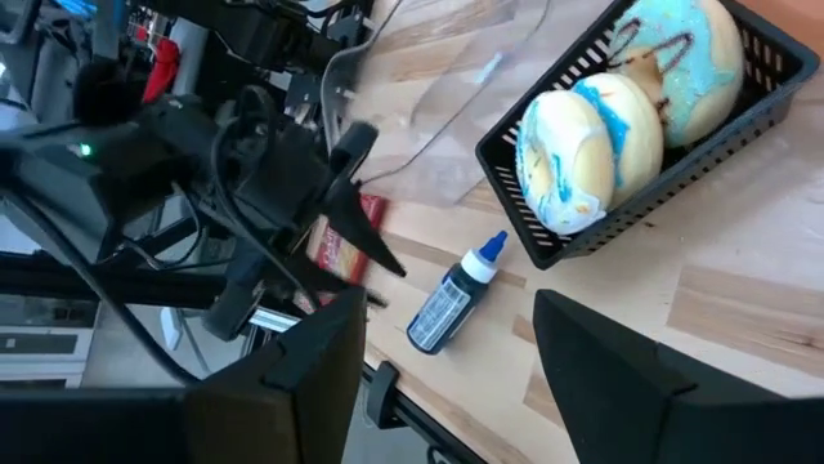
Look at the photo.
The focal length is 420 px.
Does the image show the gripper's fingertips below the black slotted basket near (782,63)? Yes.
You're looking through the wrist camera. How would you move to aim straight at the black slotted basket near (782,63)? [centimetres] 15.4 centimeters to the right and 6.2 centimeters up.
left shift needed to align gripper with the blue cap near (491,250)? no
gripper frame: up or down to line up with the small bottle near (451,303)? Move down.
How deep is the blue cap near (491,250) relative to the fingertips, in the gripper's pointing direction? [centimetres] 20.5 centimeters forward.
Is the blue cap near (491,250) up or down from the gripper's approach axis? Go down.
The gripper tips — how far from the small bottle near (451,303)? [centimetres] Close to 23.2 centimeters.
